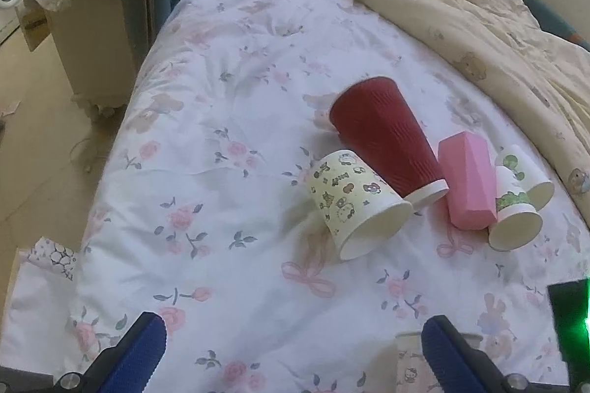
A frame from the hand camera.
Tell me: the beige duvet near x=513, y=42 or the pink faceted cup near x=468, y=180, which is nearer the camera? The pink faceted cup.
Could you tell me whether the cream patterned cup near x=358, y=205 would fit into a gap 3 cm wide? No.
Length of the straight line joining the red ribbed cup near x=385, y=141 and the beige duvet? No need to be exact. Around 75 cm.
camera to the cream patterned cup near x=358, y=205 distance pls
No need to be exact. Around 21 cm.
